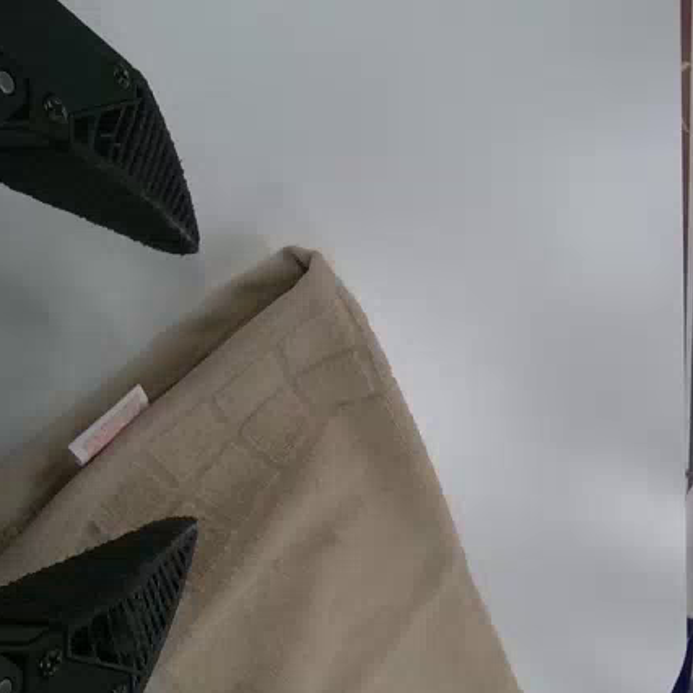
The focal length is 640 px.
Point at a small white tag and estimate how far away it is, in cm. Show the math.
Pixel: (109, 425)
Opposite edges: (74, 456), (145, 394)
Span in the image = √((145 − 74)² + (456 − 394)²) = 94 px
True span ≈ 3.0 cm
Depth = focal length × true span ÷ span in the image = 640 × 3.0 ÷ 94 = 20.4 cm
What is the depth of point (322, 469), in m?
0.29
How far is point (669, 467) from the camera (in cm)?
72.1
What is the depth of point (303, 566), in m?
0.29
